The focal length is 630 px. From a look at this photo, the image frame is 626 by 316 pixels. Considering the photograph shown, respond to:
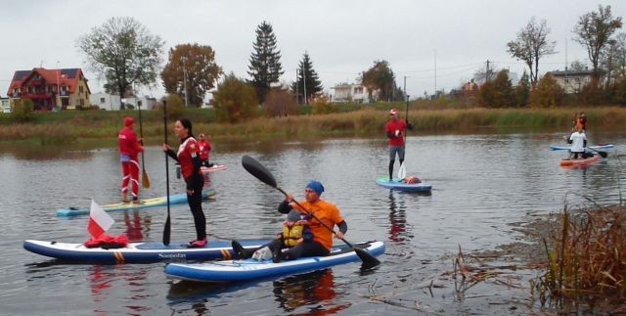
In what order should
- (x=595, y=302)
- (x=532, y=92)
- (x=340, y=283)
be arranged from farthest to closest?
(x=532, y=92) > (x=340, y=283) > (x=595, y=302)

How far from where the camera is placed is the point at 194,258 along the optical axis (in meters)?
9.75

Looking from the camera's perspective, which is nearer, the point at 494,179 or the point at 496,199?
the point at 496,199

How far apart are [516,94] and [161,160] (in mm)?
48090

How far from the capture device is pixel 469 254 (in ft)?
31.8

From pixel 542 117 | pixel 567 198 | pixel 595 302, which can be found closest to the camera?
pixel 595 302

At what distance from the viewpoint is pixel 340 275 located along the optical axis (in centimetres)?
895

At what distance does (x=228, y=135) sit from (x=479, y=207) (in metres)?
44.7

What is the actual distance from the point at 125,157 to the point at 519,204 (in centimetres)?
939

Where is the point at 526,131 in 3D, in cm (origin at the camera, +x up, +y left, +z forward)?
(203, -1642, 4828)

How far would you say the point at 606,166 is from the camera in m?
21.4

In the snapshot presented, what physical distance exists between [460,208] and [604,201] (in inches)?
126

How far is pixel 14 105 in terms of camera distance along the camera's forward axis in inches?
2862

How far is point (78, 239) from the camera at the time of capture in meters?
11.9

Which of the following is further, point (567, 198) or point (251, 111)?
point (251, 111)

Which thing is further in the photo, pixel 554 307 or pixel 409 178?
pixel 409 178

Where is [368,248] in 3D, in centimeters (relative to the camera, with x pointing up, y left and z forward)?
(-139, -85, 970)

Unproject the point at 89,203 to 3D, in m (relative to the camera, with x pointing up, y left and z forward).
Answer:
(-1.25, 6.21, 17.47)

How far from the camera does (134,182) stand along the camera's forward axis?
51.2ft

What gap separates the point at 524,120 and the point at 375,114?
13.3 m

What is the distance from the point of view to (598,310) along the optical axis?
22.3 feet

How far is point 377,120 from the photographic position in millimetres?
55406

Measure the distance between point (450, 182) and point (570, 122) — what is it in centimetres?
3892
